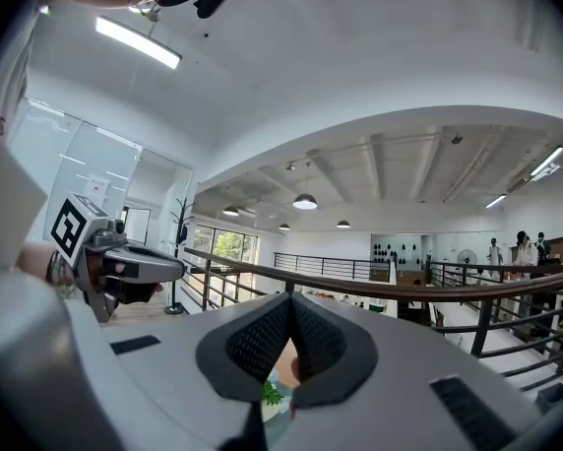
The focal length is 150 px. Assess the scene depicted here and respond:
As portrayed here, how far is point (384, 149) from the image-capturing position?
116.36 inches

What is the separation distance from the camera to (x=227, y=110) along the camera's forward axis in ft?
7.910

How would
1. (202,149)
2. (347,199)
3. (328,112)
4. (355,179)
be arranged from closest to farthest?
(328,112), (202,149), (355,179), (347,199)

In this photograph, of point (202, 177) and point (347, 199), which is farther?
point (347, 199)

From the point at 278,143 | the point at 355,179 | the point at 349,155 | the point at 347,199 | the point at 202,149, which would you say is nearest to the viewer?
the point at 278,143

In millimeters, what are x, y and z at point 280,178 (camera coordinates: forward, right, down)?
(5022, -62, -1618)

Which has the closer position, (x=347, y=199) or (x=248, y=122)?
(x=248, y=122)

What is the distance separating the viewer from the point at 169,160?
2099mm

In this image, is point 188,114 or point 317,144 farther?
point 188,114

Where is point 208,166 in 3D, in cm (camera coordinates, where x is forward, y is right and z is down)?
(253.7, -136.9, -107.6)

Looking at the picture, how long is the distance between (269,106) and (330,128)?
1.324 meters

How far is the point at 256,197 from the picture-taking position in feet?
21.138

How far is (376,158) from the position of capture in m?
3.328

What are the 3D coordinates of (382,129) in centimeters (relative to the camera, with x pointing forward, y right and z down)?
(91.4, 79.4, -77.4)

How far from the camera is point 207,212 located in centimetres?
562.0

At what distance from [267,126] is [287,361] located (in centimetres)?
212.5

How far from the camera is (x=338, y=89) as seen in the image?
1.114m

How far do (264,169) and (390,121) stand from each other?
4.048 meters

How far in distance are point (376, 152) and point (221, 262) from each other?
4137 mm

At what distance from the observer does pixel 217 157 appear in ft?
7.986

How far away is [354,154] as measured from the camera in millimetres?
3412

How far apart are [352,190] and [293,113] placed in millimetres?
4640

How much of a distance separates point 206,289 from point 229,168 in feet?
5.567
